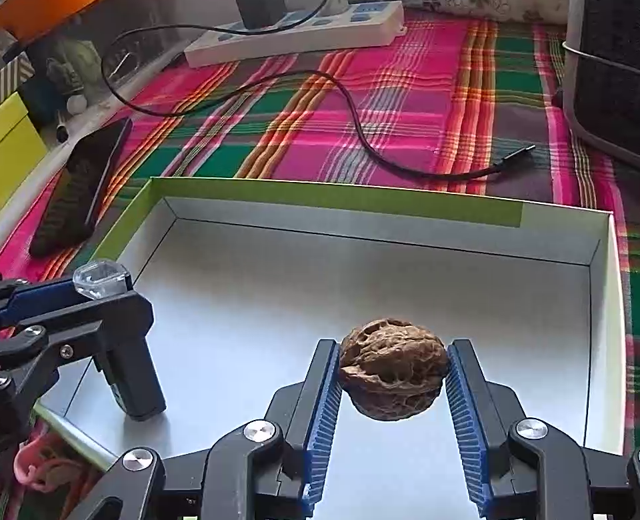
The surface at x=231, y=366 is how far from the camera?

175 mm.

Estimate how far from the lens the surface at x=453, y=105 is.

256 mm.

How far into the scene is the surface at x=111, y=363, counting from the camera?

145 mm.

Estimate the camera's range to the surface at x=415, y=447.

133 mm.

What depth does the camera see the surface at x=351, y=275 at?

188 mm.

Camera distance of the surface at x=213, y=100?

361 mm.

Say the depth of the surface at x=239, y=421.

158 mm.

